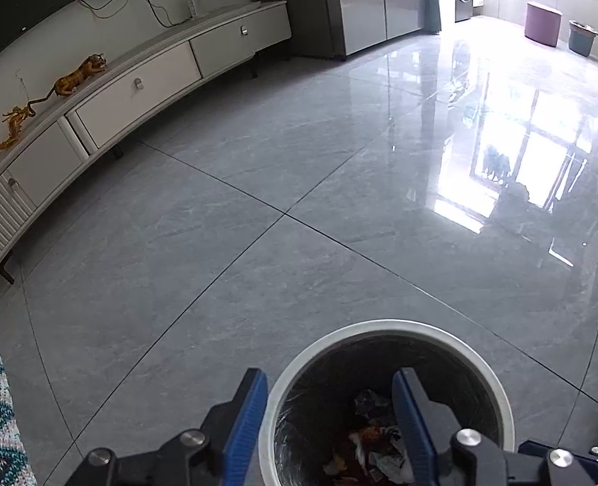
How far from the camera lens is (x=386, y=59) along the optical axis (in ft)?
4.837

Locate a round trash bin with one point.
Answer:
(504, 413)

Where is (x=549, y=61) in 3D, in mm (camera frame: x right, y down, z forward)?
(1613, -1323, 1464)

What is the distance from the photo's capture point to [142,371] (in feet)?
1.972

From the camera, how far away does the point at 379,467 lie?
34.3 centimetres

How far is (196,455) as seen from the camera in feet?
0.214

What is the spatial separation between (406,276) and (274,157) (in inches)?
22.73

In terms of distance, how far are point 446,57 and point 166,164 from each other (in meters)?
1.513

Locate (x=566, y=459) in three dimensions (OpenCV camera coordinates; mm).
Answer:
(70, 54, 49)

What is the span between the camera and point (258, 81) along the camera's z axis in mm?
1486

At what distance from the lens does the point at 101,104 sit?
3.370 feet

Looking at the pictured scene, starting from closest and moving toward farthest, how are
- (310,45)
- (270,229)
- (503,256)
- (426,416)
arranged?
(426,416), (503,256), (270,229), (310,45)

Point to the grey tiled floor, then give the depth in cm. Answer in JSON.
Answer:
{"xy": [281, 250], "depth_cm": 74.7}

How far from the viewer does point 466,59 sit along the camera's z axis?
1.436 m

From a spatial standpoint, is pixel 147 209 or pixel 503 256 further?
pixel 147 209

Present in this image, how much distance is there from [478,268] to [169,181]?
0.954 m

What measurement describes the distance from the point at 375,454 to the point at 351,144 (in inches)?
34.03

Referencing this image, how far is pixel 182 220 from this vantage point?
0.884 meters

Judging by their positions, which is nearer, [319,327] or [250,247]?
[319,327]
